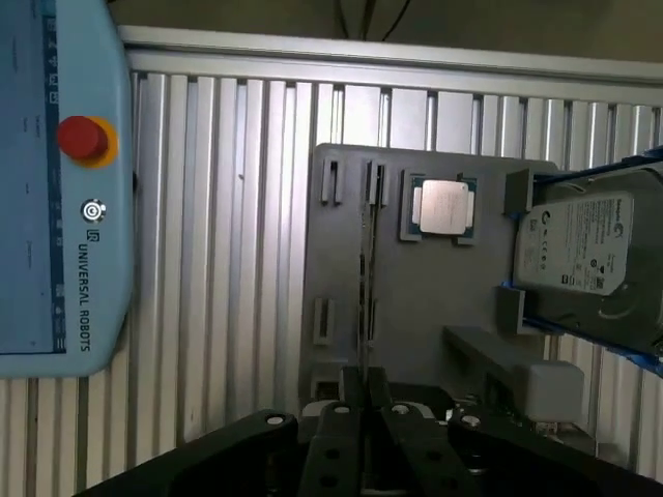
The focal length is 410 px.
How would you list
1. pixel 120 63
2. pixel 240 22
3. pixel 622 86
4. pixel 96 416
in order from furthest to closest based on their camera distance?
1. pixel 240 22
2. pixel 622 86
3. pixel 96 416
4. pixel 120 63

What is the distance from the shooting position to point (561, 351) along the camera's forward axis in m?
0.36

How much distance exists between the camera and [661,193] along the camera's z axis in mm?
203

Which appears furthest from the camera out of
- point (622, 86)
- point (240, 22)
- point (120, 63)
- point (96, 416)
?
point (240, 22)

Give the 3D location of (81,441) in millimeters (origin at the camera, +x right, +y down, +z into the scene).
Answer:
(-206, 156, 333)

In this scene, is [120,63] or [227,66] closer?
[120,63]

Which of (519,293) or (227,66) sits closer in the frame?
(519,293)

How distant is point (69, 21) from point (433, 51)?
27.9cm

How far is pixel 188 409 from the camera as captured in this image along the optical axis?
1.104 ft

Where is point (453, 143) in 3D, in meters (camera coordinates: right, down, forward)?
(0.104, -0.093, 0.344)

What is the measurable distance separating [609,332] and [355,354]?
0.18 m

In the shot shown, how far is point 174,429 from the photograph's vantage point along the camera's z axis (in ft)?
1.09

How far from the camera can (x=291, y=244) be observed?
33.9 centimetres

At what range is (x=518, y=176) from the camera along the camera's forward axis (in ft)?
1.04

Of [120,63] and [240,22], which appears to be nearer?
[120,63]

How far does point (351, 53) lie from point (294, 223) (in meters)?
0.15

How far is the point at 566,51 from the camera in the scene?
120.4 centimetres

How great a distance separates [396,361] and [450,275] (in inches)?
3.32

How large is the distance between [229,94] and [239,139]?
0.121 ft

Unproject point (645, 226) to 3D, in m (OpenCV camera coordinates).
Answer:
(0.165, -0.014, 0.211)

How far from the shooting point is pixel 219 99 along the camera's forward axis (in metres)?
0.34

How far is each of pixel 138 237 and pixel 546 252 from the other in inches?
12.49

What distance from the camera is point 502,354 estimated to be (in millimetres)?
246
